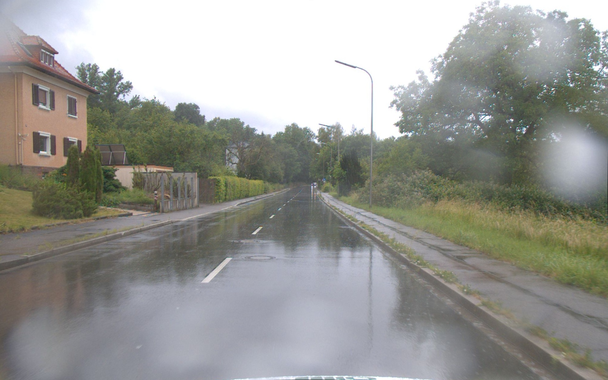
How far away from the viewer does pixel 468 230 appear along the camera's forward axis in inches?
600

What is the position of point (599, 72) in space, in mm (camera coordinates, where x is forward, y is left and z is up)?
(34426, -19585, 7313)

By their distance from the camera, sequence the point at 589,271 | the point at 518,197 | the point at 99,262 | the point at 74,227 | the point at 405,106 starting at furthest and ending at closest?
1. the point at 405,106
2. the point at 518,197
3. the point at 99,262
4. the point at 74,227
5. the point at 589,271

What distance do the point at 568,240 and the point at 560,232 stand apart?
67.7 inches

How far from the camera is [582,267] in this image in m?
7.78

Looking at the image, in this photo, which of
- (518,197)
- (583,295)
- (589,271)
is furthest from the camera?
(518,197)

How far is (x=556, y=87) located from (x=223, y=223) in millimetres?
27692

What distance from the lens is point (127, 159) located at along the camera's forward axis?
1672 inches

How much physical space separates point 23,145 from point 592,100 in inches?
1434

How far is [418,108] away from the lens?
42.2 meters

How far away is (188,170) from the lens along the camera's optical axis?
145 feet

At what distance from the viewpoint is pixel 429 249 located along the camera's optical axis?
466 inches

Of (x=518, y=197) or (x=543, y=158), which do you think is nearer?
(x=518, y=197)

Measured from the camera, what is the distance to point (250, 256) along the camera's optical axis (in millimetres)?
11596

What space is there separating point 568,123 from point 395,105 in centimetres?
1269

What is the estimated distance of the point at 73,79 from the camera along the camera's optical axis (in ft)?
131

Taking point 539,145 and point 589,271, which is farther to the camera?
point 539,145

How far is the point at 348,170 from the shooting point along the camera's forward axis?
5888 cm

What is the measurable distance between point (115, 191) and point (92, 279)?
32.3ft

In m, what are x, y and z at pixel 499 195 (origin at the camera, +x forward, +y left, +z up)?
(32.31, -12.03, -0.53)

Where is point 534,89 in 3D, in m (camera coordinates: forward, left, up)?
(30.92, -13.61, 5.60)

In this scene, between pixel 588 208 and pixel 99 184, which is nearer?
pixel 99 184

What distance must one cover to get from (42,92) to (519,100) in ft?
108
